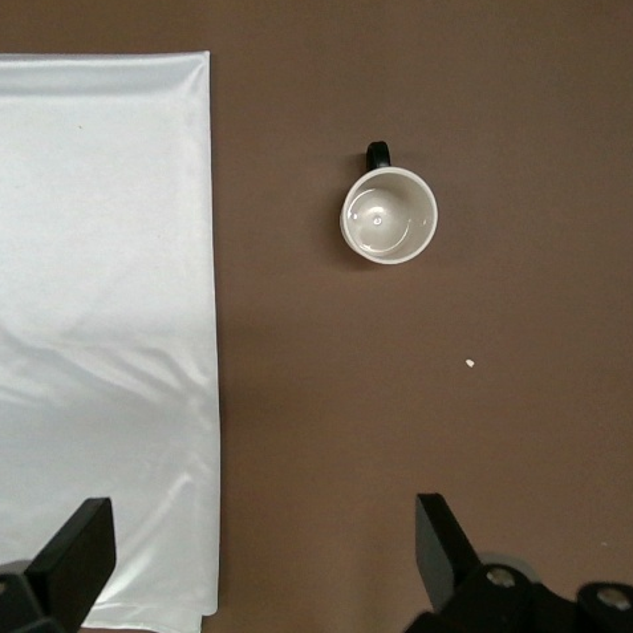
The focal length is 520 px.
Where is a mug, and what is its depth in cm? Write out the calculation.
Pixel: (390, 211)
Edge pixels: (370, 260), (409, 171)
Span in the image = √((409 − 370)² + (260 − 171)²) = 97 px
Actual span ≈ 10.6 cm
Distance = focal length × actual span ÷ span in the image = 520 × 10.6 ÷ 97 = 56.8 cm
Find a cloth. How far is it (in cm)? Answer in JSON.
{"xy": [45, 351], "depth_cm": 61.3}
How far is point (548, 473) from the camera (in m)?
0.631
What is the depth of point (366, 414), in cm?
62.3
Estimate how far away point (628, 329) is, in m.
0.608
